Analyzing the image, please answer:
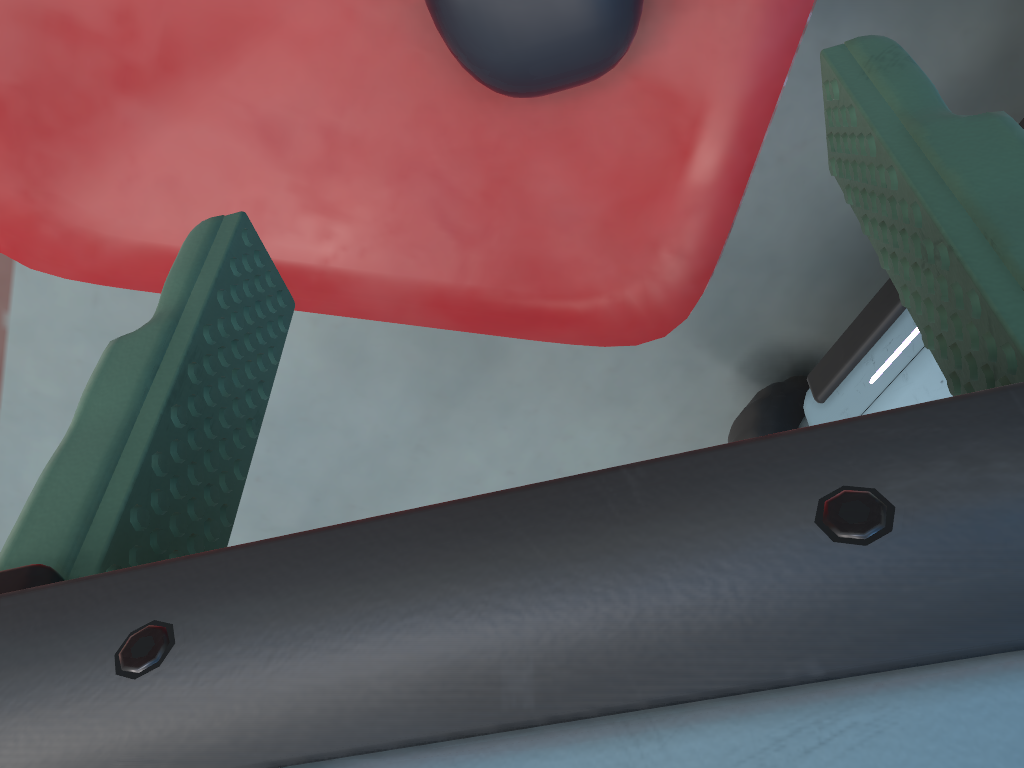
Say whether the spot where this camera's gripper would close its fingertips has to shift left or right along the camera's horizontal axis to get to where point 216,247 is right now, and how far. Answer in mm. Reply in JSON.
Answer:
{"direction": "left", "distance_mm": 49}

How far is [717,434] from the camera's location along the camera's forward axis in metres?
1.02

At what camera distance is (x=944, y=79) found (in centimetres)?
75.9

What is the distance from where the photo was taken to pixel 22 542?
102 mm

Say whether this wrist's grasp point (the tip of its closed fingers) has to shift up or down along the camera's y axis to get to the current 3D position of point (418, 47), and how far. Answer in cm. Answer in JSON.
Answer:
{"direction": "up", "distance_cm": 7.3}

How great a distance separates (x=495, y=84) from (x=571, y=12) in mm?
33

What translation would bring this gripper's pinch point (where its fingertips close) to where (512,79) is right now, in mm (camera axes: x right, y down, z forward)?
(-3, -58, 126)

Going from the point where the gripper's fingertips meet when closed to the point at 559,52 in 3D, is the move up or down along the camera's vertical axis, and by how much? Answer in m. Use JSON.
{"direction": "up", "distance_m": 0.063}

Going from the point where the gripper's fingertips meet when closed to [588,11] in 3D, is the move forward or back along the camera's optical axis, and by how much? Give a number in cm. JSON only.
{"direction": "forward", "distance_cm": 10.7}

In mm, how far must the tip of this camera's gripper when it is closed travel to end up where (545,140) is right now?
170

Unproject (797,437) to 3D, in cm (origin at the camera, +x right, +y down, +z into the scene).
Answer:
(2.0, 0.4, 6.5)

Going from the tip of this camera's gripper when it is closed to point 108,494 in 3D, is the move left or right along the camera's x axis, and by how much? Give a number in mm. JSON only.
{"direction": "left", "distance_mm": 49}

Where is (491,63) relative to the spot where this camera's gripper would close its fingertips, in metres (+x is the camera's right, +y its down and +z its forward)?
(-0.009, -0.061, 0.119)

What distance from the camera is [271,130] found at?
308 mm

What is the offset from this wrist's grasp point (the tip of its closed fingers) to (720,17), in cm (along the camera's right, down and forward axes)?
(6.0, -8.0, 13.4)

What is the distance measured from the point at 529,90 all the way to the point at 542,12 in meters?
0.03

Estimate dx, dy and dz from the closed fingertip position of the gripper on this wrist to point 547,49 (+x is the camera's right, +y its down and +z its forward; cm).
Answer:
(0.7, -6.4, 11.6)

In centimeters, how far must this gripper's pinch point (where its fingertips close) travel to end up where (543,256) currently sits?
19.2

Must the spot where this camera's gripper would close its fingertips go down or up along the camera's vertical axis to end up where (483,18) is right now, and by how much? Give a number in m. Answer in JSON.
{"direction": "up", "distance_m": 0.069}

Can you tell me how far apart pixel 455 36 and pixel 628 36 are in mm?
50
